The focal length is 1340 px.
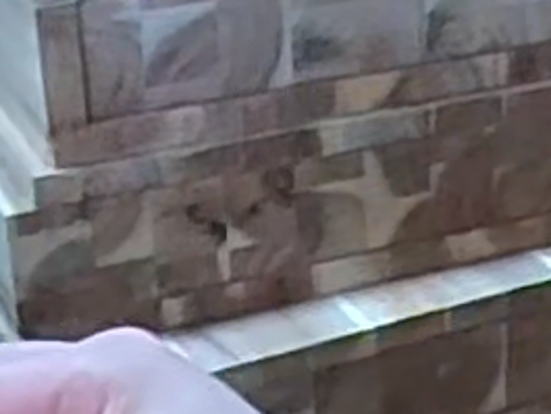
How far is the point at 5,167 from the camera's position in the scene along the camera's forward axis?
2.284ft

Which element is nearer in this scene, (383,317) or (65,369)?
(65,369)

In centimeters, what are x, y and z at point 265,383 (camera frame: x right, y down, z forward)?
(-0.5, 9.1, 69.4)

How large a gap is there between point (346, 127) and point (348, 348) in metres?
0.117

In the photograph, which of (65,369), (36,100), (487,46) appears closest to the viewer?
(65,369)

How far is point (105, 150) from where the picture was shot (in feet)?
2.175

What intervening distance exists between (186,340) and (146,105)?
0.400 feet

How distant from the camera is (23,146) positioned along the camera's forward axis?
69.0cm

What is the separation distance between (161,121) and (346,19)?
113 millimetres

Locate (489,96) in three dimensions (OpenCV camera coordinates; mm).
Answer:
(120, -62, 744)

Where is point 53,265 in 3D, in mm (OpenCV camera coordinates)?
(-111, 29, 674)

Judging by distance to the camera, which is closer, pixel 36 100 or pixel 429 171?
pixel 36 100

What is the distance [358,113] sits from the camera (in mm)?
716

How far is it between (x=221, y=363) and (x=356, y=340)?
0.076 metres

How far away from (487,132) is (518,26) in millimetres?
62

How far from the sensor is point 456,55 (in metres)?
0.729

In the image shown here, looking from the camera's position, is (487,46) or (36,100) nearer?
(36,100)

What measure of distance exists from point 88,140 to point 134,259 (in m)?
0.070

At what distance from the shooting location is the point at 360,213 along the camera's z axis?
730 mm

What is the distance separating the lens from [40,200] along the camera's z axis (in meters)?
0.659

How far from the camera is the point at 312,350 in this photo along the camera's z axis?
701 mm

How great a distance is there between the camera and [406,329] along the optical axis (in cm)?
71.8

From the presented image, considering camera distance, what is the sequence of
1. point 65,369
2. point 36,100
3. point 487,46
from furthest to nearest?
point 487,46
point 36,100
point 65,369
